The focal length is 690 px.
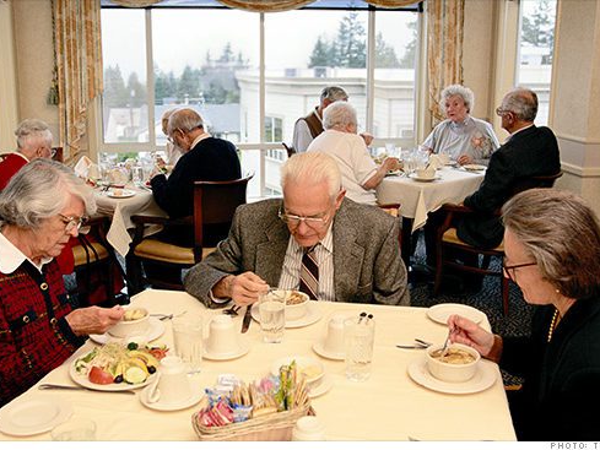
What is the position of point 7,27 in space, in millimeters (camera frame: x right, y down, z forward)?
(-2607, -1764, 6138)

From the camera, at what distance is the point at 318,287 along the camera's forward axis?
7.90 ft

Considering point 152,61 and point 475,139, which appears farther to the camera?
point 152,61

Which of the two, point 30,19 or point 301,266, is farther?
point 30,19

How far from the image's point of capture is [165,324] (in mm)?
2100

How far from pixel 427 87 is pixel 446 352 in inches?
215

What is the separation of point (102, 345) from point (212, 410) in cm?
69

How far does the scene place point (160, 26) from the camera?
6.77m

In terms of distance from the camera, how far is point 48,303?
6.64 feet

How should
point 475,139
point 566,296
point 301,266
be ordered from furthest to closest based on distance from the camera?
point 475,139
point 301,266
point 566,296

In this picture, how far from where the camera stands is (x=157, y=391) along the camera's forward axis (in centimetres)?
163

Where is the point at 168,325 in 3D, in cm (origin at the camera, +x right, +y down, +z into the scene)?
(-40, 30, 209)

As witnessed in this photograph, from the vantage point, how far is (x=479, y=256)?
221 inches

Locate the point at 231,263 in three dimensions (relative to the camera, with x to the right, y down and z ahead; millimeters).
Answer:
(-247, 137, 2493)

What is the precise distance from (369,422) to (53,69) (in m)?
5.71

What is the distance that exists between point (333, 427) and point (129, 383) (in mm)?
519

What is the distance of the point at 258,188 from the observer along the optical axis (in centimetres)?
741

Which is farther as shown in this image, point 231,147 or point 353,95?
point 353,95

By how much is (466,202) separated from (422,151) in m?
0.86

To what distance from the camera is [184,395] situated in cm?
160

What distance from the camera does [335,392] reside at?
1.67m

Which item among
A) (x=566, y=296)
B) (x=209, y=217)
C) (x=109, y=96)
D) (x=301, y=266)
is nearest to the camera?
(x=566, y=296)

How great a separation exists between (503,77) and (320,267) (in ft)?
16.4
